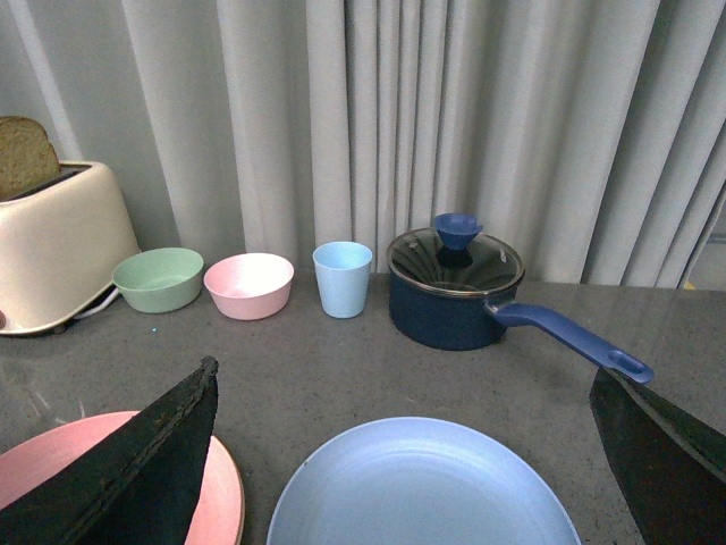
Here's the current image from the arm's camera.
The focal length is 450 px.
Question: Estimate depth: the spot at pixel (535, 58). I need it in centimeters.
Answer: 52.8 cm

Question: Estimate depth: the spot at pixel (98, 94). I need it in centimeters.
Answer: 62.1 cm

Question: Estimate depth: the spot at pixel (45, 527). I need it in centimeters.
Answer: 5.8 cm

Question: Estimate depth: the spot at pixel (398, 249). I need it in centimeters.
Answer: 58.3 cm

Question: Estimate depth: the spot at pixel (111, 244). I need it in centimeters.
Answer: 64.1 cm

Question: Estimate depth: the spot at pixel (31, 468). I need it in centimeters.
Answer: 36.9 cm

